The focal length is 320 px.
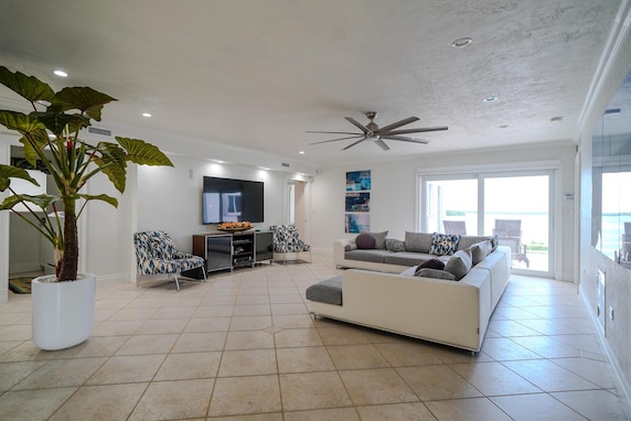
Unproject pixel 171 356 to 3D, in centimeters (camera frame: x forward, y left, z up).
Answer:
(275, 125, -126)

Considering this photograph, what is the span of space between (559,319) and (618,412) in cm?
202

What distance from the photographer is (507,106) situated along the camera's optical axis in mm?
4031

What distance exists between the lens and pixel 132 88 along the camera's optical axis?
3.46 metres

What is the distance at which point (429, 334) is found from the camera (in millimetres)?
3018

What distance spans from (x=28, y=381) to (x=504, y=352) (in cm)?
388

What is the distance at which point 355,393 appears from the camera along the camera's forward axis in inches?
88.5

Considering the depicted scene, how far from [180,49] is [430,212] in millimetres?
6578

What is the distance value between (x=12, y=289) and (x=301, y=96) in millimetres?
5326

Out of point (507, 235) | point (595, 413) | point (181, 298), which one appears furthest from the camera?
point (507, 235)

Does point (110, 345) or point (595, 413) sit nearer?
point (595, 413)

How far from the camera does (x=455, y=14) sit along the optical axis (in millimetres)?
2140

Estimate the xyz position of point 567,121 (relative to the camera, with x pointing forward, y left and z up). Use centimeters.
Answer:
(470, -362, 128)

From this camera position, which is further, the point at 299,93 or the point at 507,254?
the point at 507,254

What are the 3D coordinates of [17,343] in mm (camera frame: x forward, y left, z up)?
(2944, 2798, -1242)

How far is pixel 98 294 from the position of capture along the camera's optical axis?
461 centimetres

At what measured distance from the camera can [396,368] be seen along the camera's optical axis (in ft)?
8.60

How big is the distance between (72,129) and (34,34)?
2.92 feet

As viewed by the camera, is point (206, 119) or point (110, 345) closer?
point (110, 345)

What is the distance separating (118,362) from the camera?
8.68 feet

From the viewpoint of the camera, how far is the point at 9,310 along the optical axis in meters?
3.87

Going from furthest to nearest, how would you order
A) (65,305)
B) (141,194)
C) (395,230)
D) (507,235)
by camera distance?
(395,230) > (507,235) > (141,194) > (65,305)

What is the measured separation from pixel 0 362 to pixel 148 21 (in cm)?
296
